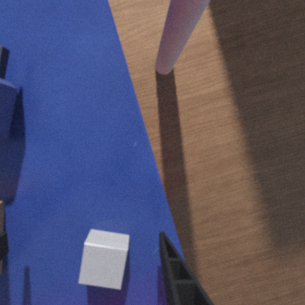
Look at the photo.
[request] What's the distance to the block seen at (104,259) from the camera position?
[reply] The camera is 121 millimeters from the block seen at (104,259).
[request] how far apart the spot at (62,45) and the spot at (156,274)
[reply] That's roughly 171 millimeters.
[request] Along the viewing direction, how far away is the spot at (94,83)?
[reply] It's 126 millimeters away.
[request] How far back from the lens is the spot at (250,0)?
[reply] It's roughly 957 millimeters from the lens.
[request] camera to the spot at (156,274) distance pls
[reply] The camera is 144 millimeters from the spot at (156,274).
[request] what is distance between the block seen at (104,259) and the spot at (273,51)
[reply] Roughly 1203 millimeters.
